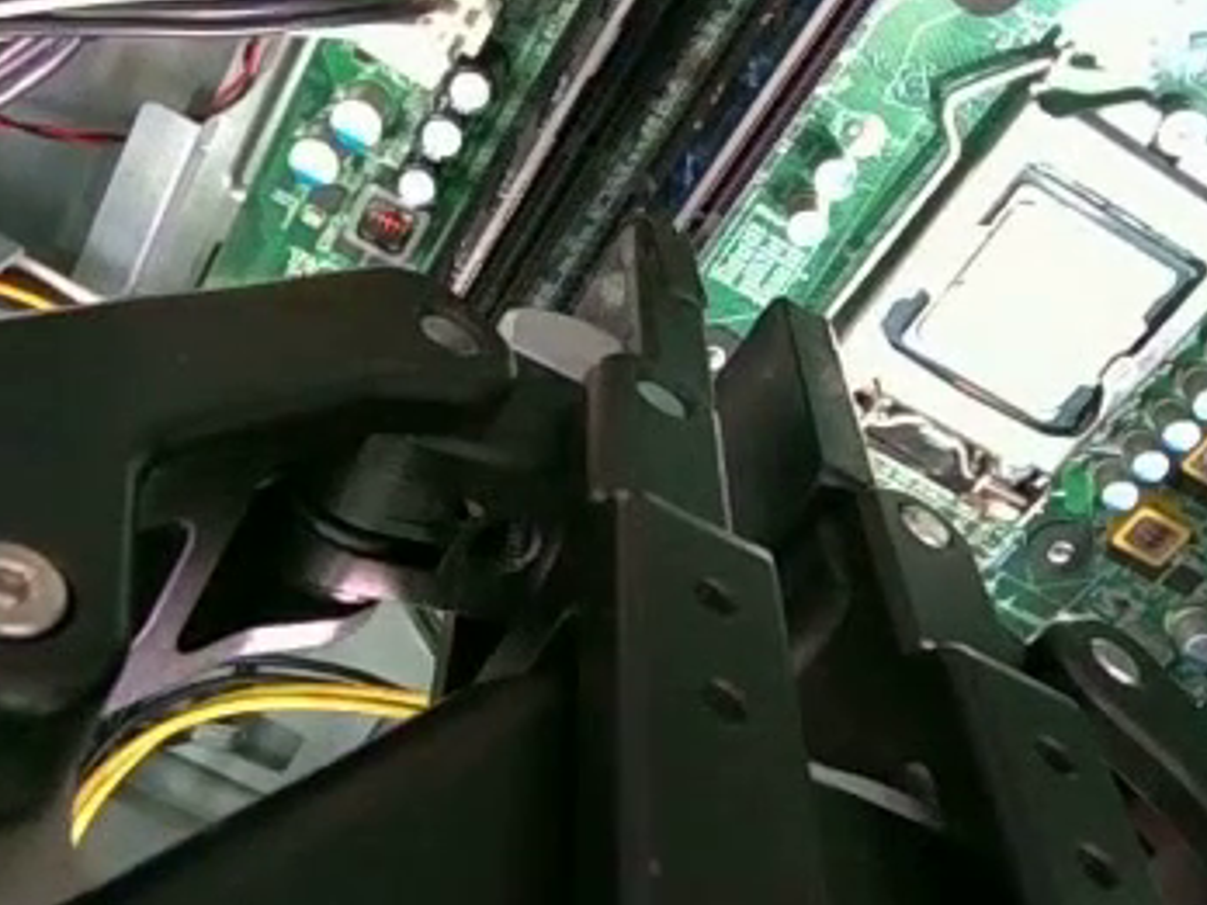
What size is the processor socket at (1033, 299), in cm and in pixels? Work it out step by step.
Physical span ≈ 5.5 cm
Endpoints: (936, 425), (1149, 152)
Apparent span = √((1149 − 936)² + (425 − 152)²) = 346 px
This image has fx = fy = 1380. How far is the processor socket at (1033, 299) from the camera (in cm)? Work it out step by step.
Depth = focal length × physical span / apparent span = 1380 × 5.5 / 346 = 21.9 cm
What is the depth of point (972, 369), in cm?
22.8
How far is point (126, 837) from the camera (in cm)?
29.3
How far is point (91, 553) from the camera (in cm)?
7.7
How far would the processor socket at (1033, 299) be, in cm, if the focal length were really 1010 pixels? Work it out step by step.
Depth = focal length × physical span / apparent span = 1010 × 5.5 / 346 = 16.1 cm
